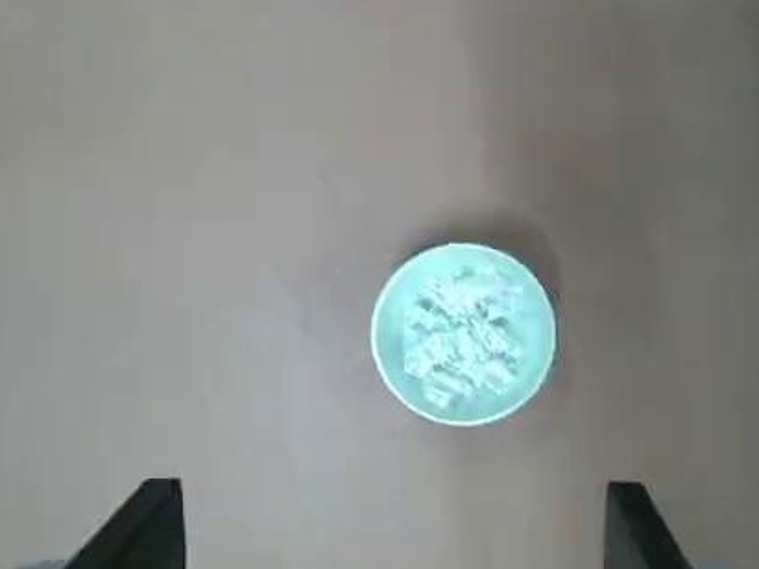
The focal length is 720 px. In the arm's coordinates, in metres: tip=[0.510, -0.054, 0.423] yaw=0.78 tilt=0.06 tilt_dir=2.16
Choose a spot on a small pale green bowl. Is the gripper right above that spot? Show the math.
Small pale green bowl: at (534, 324)
Spot straight below the gripper: (429, 288)
Gap right in the image ≈ 0.080 m
Gap up in the image ≈ -0.027 m
Image right, in the arm's axes = (cos(yaw), sin(yaw)) = (cos(0.78), sin(0.78)) = (0.711, 0.703)
Image up, in the arm's axes = (-sin(yaw), cos(yaw)) = (-0.703, 0.711)
Move = gap right × image right + gap up × image up = 0.080 × (0.711, 0.703) + (-0.027) × (-0.703, 0.711) = (0.076, 0.037) m
New position = tip + move = (0.510, -0.054) + (0.076, 0.037) = (0.586, -0.017) m
Length of the move = √(0.076² + 0.037²) = 0.085 m
Lined up (within 0.02 m)? 0.085 ≥ 0.02, so no
